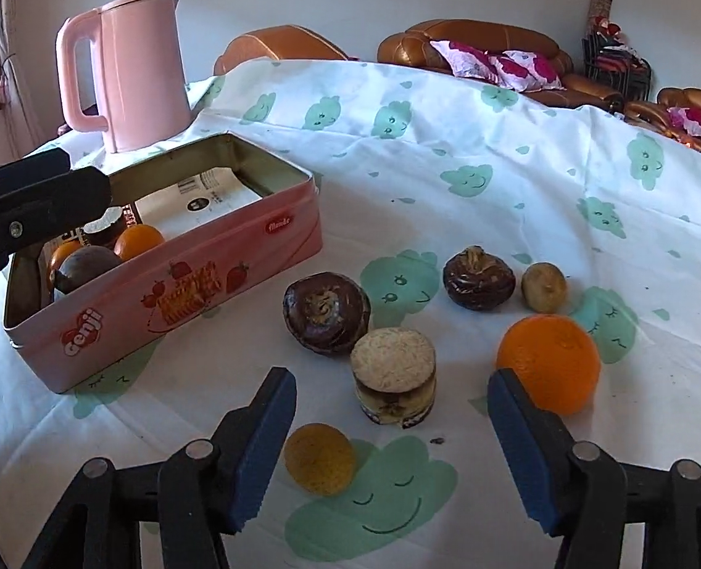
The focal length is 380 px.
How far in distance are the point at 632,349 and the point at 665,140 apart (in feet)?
0.970

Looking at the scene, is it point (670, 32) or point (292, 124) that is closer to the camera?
point (292, 124)

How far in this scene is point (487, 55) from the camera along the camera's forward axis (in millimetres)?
2244

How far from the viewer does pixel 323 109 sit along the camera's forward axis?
43.5 cm

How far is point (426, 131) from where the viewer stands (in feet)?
1.252

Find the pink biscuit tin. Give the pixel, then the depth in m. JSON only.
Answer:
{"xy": [188, 277], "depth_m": 0.186}

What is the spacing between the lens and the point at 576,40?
9.974 feet

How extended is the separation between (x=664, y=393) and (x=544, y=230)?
0.474ft

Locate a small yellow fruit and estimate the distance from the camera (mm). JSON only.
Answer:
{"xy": [321, 457], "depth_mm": 121}

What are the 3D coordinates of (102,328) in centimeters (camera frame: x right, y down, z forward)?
(-12.8, 2.3, 16.3)

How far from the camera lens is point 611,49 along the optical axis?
262.2 cm

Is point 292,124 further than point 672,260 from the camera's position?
Yes

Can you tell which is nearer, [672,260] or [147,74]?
[672,260]

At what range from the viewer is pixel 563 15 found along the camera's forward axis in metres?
2.791

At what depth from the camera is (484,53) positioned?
7.341ft

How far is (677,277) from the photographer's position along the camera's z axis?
20.5 cm

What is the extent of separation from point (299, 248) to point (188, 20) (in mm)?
2440

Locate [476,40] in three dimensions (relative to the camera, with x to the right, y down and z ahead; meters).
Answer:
(0.933, -1.899, 2.378)

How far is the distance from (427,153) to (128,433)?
1.127ft
